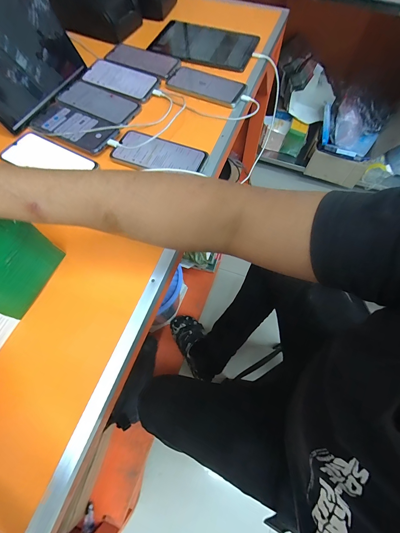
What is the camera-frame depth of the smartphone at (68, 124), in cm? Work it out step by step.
Edges: (36, 116), (106, 145)
Real span parallel to the image plane ≈ 14.6 cm
Apparent span = √((106 − 36)² + (145 − 116)²) = 76 px
Focal length ≈ 250 px
Depth = focal length × real span ÷ apparent span = 250 × 14.6 ÷ 76 = 48.0 cm
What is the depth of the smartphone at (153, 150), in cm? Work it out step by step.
Edges: (119, 142), (202, 166)
Real span parallel to the image plane ≈ 15.8 cm
Apparent span = √((202 − 119)² + (166 − 142)²) = 86 px
Depth = focal length × real span ÷ apparent span = 250 × 15.8 ÷ 86 = 45.9 cm
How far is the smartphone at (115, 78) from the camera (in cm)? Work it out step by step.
Edges: (89, 68), (152, 90)
Real span parallel to the image plane ≈ 14.9 cm
Apparent span = √((152 − 89)² + (90 − 68)²) = 67 px
Depth = focal length × real span ÷ apparent span = 250 × 14.9 ÷ 67 = 55.6 cm
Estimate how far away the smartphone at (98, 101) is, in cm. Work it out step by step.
Edges: (65, 89), (133, 117)
Real span parallel to the image plane ≈ 15.4 cm
Apparent span = √((133 − 65)² + (117 − 89)²) = 74 px
Depth = focal length × real span ÷ apparent span = 250 × 15.4 ÷ 74 = 52.0 cm
